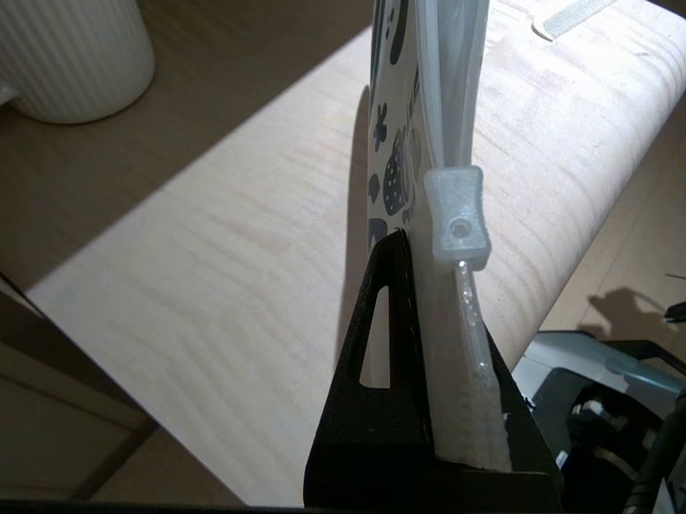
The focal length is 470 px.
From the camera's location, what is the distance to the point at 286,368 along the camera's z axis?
8.63 inches

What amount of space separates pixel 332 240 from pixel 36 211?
6.31 inches

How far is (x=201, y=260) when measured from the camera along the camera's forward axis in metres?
0.245

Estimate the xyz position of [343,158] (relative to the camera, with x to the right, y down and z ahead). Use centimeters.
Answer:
(0.1, -5.9, 28.0)

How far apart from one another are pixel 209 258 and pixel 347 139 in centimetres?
11.1

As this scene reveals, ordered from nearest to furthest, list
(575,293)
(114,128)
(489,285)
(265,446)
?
1. (265,446)
2. (489,285)
3. (114,128)
4. (575,293)

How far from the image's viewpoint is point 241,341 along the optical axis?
0.225m

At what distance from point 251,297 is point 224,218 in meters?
0.051

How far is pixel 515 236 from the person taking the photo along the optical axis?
0.846 feet

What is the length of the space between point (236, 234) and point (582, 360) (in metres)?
0.680

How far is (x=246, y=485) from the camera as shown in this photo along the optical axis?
19.4 cm

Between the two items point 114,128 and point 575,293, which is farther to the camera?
point 575,293

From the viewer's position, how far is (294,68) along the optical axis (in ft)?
1.044

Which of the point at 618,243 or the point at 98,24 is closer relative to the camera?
the point at 98,24

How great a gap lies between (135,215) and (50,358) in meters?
0.084

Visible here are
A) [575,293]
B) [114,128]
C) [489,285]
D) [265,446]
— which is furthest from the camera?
[575,293]

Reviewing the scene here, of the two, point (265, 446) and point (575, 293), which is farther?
point (575, 293)

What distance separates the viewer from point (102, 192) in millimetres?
264

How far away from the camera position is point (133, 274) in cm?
24.0

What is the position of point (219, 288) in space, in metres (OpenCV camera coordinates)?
(-0.062, 0.016, 0.238)

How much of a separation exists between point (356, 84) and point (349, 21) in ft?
0.223

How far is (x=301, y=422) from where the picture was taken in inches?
8.17

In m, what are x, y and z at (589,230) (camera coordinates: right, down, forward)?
(0.151, -0.016, 0.276)
